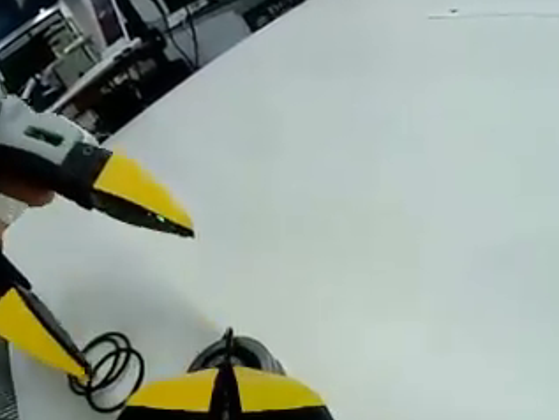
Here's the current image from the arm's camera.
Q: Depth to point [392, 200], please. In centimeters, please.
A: 20.5
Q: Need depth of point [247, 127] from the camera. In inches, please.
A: 14.5
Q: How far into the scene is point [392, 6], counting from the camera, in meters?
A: 0.502
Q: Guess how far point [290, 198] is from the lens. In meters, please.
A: 0.248
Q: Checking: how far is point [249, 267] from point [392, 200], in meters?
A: 0.090
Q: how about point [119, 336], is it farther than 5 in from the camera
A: Yep.
